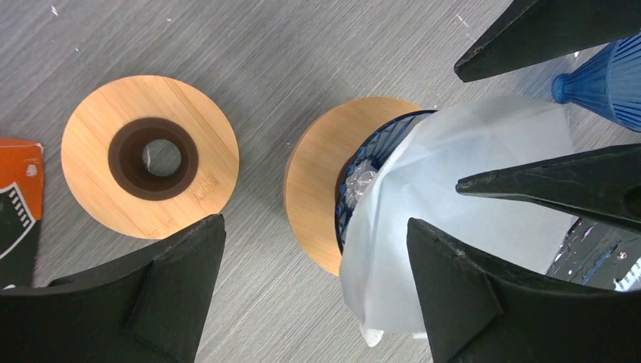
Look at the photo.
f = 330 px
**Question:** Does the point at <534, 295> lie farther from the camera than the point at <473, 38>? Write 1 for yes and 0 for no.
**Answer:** 0

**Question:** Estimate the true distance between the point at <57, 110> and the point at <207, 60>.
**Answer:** The 3D distance between the point at <57, 110> and the point at <207, 60> comes to 11.6 cm.

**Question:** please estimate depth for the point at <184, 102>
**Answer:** The depth of the point at <184, 102> is 23.7 cm.

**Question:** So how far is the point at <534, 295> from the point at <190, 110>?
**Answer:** Measured point to point, the point at <534, 295> and the point at <190, 110> are 23.5 cm apart.

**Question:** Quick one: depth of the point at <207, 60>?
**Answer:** In camera coordinates, the point at <207, 60> has a depth of 26.1 cm.

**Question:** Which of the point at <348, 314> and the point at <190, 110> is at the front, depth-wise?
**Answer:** Between the point at <348, 314> and the point at <190, 110>, the one closer to the camera is the point at <190, 110>.

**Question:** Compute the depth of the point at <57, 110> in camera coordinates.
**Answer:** The point at <57, 110> has a depth from the camera of 24.0 cm.

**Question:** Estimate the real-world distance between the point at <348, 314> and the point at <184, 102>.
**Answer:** Going straight from the point at <348, 314> to the point at <184, 102> covers 24.2 cm.

